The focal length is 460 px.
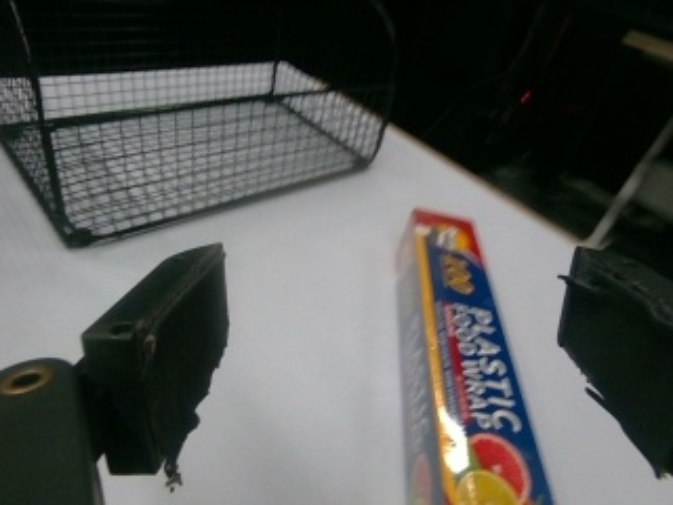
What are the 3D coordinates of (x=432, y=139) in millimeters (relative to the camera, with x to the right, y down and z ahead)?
(372, -436, 1761)

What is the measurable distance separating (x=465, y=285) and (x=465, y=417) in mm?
106

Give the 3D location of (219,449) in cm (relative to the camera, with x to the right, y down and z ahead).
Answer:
(-6.3, 10.6, 24.7)

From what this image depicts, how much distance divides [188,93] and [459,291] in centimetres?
45.5

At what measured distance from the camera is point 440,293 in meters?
0.30

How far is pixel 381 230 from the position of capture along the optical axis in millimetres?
437

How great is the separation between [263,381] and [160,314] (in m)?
0.23

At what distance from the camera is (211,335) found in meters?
0.09

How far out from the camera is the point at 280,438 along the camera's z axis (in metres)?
0.26

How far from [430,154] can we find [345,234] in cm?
23.2

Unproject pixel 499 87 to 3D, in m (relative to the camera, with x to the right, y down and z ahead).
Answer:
(0.642, -0.650, 1.775)

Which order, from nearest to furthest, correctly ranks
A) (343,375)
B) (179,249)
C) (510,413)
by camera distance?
1. (510,413)
2. (343,375)
3. (179,249)

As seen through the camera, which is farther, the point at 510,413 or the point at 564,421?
the point at 564,421

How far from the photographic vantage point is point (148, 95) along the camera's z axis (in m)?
0.56

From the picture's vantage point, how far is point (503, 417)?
23.2cm

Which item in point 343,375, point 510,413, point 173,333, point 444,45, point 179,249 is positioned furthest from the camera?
point 444,45

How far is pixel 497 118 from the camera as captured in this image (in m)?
1.89

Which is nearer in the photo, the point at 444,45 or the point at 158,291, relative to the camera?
the point at 158,291

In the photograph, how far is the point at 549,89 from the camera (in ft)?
6.58

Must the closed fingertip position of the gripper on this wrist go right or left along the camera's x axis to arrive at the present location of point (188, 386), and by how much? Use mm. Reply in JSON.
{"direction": "left", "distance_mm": 37}

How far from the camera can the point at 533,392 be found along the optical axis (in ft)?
1.04

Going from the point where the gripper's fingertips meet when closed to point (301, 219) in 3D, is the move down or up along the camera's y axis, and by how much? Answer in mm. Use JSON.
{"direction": "up", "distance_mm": 37}

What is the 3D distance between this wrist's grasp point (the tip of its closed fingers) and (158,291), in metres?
0.06

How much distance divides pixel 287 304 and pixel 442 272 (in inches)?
4.53

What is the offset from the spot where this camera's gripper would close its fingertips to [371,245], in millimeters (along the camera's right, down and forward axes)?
(20, -13, 304)

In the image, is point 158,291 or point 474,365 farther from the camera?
point 474,365

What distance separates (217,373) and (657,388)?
0.827ft
